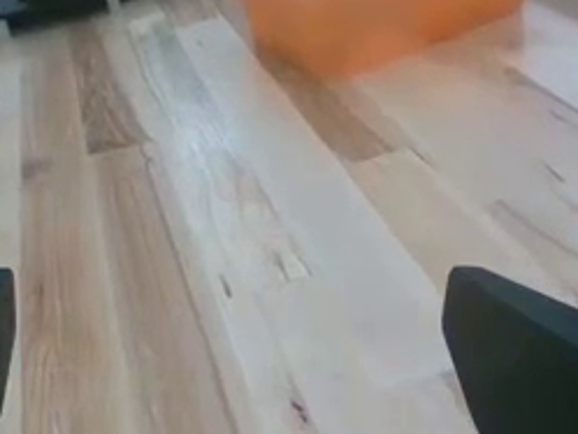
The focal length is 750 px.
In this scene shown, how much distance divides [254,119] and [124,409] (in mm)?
230

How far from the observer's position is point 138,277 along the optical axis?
0.351 meters

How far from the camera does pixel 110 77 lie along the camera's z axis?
553mm

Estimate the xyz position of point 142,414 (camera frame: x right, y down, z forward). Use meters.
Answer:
(-0.056, 0.075, 0.284)

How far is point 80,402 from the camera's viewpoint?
11.41 inches

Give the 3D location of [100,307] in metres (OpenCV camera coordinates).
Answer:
(-0.086, 0.041, 0.335)

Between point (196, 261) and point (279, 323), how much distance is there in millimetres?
61

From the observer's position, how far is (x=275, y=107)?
47.6cm

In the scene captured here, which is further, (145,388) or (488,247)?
(488,247)

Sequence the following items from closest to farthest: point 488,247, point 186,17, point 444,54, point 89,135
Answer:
point 488,247 → point 89,135 → point 444,54 → point 186,17

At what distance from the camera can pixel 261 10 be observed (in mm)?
539

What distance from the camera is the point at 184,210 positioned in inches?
15.49

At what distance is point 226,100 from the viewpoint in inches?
19.44

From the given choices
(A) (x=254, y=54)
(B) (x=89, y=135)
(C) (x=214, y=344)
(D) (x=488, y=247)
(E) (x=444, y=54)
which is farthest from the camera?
(A) (x=254, y=54)

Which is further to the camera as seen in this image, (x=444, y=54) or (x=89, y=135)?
(x=444, y=54)

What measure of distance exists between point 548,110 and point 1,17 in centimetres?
47.8

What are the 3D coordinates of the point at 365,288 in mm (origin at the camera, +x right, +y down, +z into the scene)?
(30, 30, 330)

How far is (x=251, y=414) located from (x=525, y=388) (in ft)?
0.653

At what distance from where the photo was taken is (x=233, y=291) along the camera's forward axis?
33.6 centimetres

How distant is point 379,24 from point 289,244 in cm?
20.5

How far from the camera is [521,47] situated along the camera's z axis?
50.5cm

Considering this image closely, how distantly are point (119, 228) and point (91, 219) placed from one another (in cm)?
2.2
